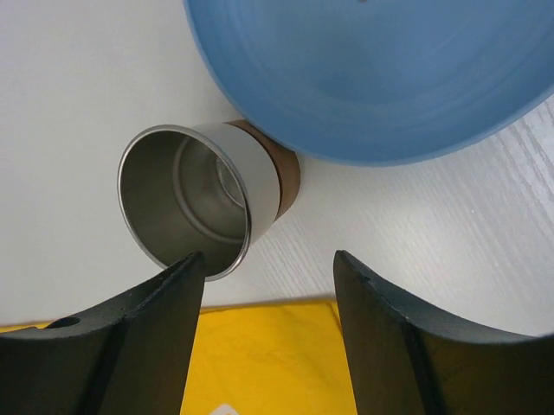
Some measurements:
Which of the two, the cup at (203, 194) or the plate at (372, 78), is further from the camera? the cup
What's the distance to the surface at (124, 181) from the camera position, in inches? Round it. 7in
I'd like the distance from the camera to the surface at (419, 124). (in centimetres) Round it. 17cm
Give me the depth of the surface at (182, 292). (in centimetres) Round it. 11cm
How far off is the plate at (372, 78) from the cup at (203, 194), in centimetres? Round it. 12cm
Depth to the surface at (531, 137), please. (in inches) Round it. 6in
